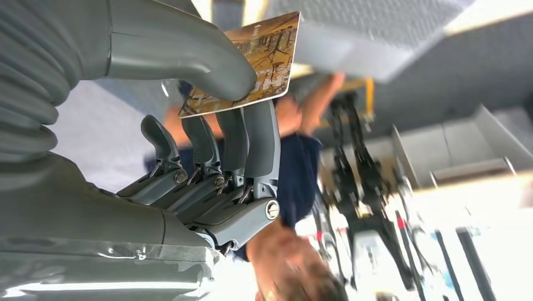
> How far does the surface at x=418, y=229 lie from the point of view of this shot, in centimetres? Spell it out.
One hundred sixty-two centimetres
